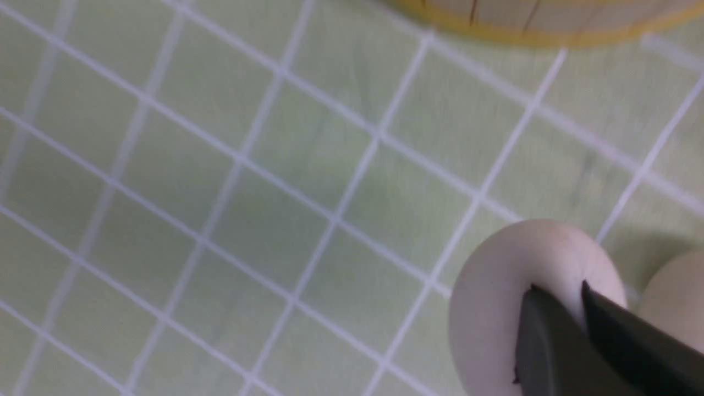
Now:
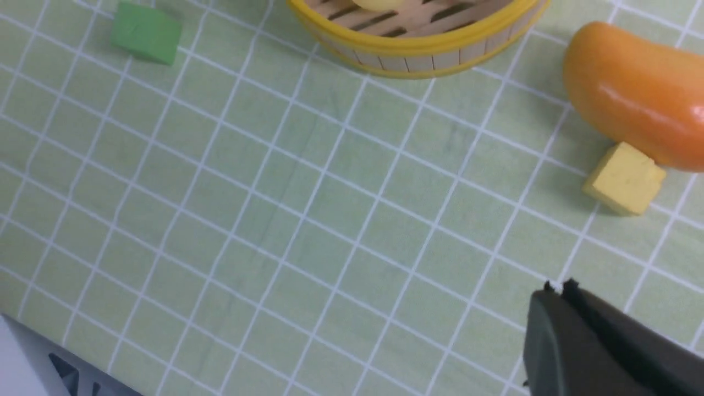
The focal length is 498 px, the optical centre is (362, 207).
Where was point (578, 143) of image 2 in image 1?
out of view
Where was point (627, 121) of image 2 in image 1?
out of view
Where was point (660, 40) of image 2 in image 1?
out of view
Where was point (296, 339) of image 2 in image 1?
out of view
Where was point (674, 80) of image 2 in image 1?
out of view
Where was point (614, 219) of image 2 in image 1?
out of view
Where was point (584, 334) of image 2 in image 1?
on the gripper
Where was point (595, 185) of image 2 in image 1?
out of view
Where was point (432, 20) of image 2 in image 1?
out of view
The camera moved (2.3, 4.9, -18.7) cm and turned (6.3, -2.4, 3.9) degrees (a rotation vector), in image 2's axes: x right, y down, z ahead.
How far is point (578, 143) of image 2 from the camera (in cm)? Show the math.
Same point in image 1: out of view, so can't triangulate
Depth by eye ≈ 36.0 cm
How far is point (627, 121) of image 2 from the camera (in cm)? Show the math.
Same point in image 1: out of view, so can't triangulate
Depth by eye ≈ 31.2 cm
